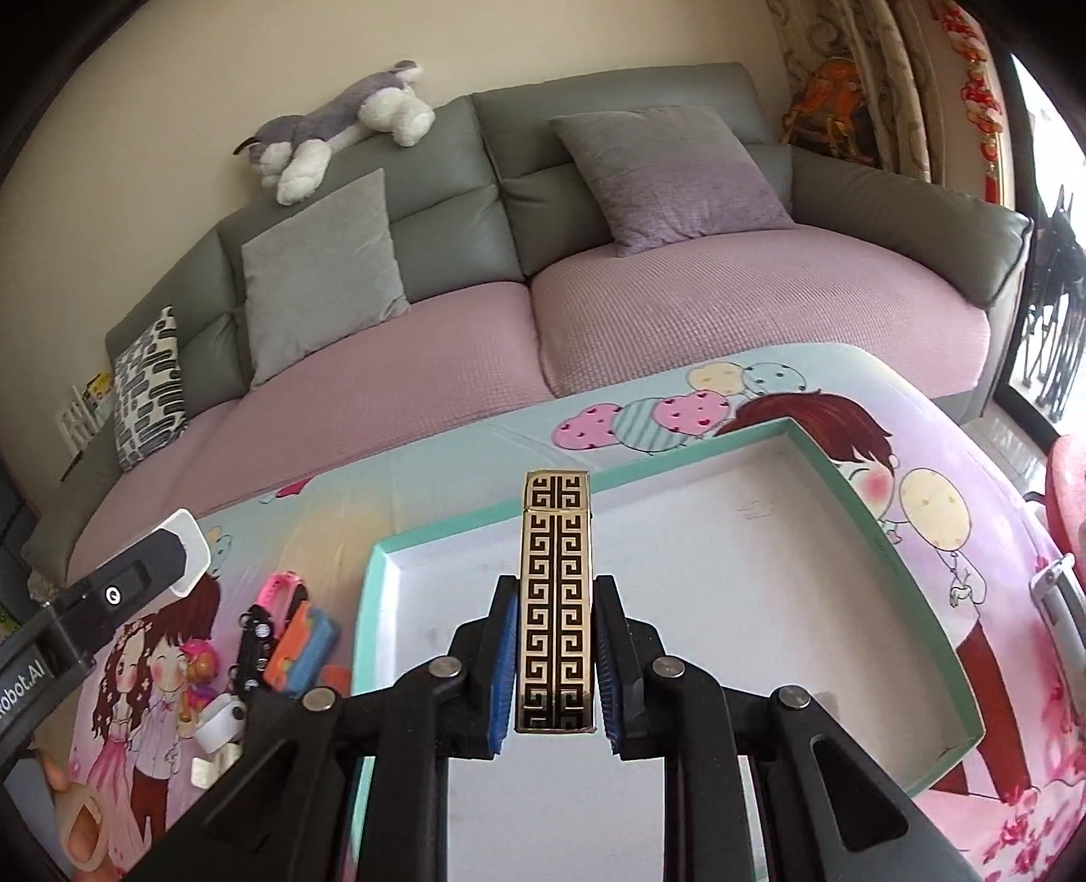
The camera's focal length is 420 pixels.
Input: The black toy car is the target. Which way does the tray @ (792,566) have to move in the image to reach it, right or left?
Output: left
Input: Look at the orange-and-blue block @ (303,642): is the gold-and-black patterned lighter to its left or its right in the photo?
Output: right
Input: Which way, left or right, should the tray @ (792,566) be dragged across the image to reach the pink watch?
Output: left
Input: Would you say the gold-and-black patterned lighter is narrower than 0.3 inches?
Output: nope
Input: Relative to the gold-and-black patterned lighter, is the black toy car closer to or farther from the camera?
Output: farther
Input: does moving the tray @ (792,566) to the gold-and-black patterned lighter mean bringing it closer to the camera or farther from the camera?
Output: closer
